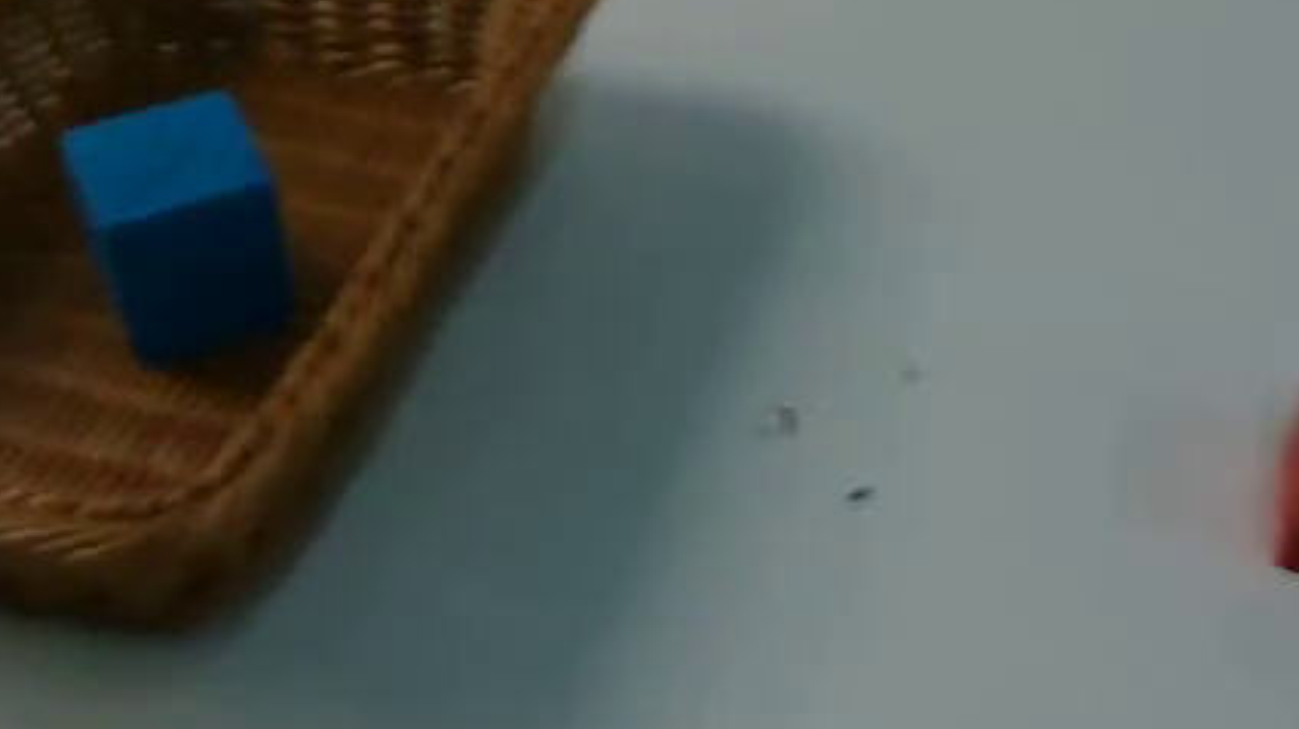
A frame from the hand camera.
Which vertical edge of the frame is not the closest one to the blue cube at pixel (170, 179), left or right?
right

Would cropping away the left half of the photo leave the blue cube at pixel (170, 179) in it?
no

